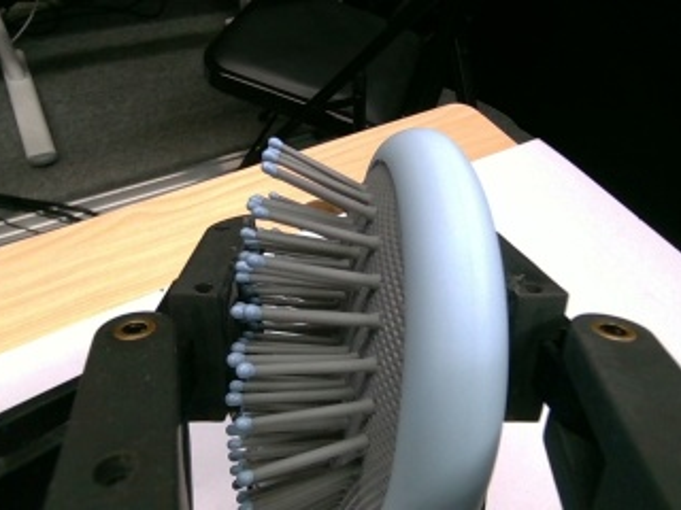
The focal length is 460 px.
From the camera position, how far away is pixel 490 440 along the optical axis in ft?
0.22

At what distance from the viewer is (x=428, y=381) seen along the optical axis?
2.69 inches

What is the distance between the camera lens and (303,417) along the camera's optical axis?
0.262 ft

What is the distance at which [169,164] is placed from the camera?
1254 mm

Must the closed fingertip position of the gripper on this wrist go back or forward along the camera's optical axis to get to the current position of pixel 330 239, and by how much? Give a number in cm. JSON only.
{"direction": "back", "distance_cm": 1.8}

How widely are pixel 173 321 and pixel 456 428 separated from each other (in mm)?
47

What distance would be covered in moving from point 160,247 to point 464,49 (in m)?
1.17

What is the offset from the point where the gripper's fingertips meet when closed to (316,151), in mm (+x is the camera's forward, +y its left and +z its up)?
(335, 29, 102)

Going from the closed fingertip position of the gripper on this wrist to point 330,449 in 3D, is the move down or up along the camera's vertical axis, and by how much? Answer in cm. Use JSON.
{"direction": "down", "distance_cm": 3.2}

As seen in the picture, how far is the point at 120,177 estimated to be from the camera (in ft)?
3.93

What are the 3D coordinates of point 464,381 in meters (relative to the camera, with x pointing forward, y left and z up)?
(0.067, -0.018, -0.018)

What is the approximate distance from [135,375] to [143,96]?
5.051 feet

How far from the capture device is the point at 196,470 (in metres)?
0.24

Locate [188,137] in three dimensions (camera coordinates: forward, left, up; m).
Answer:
(1.328, 0.446, 0.345)

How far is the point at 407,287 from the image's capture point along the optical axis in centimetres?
7.5

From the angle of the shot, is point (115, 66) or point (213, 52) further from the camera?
point (115, 66)

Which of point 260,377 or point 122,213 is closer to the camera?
point 260,377

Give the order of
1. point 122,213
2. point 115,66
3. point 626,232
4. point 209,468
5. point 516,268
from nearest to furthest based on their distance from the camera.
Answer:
point 516,268 → point 209,468 → point 122,213 → point 626,232 → point 115,66

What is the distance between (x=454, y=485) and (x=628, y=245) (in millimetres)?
413

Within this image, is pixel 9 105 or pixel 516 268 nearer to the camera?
pixel 516 268

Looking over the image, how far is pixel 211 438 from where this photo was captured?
257 mm

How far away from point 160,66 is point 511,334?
1.67m

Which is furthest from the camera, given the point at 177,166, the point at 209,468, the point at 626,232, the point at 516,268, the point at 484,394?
the point at 177,166

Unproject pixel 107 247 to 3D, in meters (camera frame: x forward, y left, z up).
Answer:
(0.341, 0.177, 0.006)

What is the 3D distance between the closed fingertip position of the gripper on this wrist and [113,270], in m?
0.28

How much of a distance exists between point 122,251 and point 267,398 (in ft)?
0.99

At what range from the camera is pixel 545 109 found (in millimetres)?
1112
